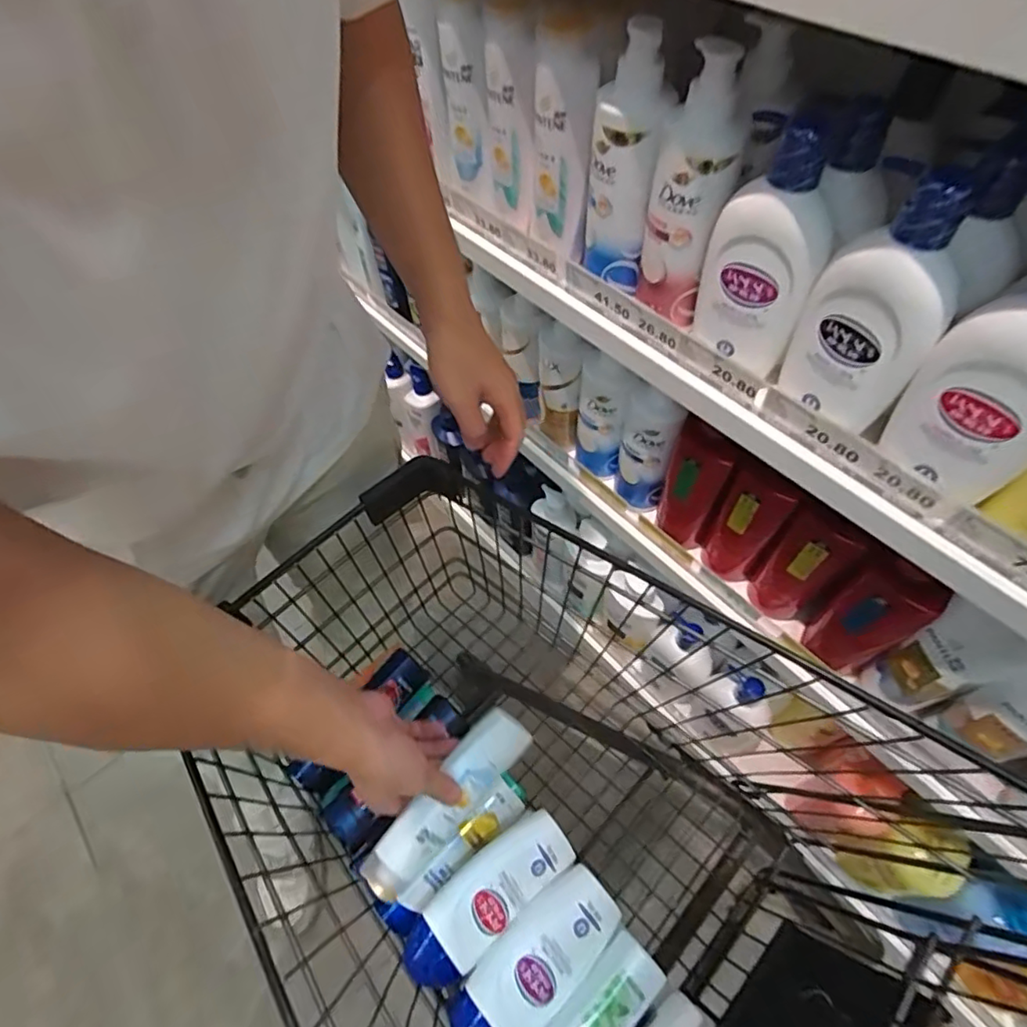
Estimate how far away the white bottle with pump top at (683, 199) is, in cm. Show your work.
Endpoints: (730, 40), (661, 316)
Real span ≈ 23.9 cm
Apparent span = sqrt((730 - 661)^2 + (316 - 40)^2) = 284 px
Focal length ≈ 580 px
Depth = focal length * real span / apparent span = 580 * 23.9 / 284 = 48.8 cm
